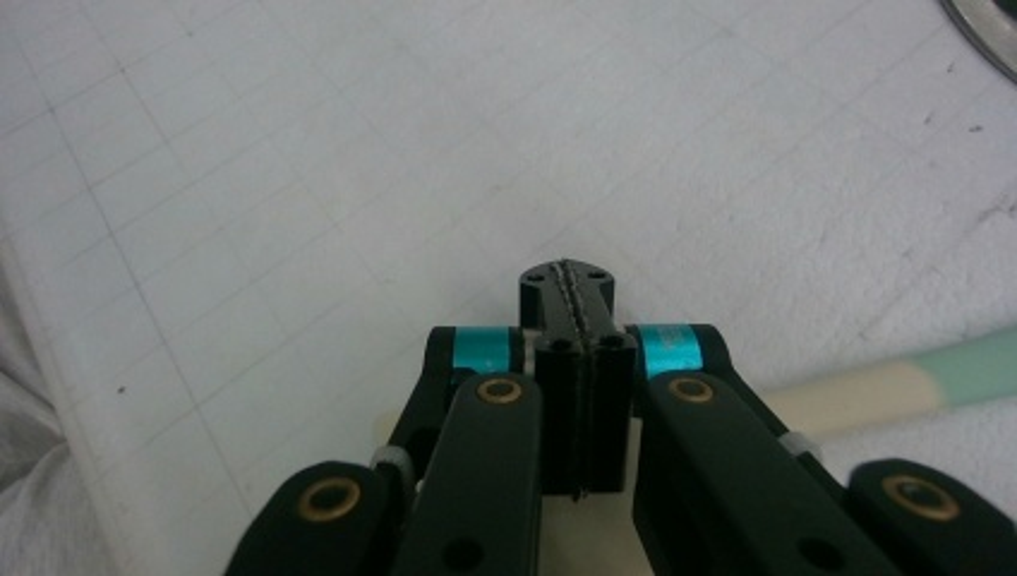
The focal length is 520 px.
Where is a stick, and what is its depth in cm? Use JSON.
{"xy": [910, 378], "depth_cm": 10.0}
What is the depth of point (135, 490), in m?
0.11
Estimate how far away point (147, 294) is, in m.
0.13
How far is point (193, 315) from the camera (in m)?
0.12
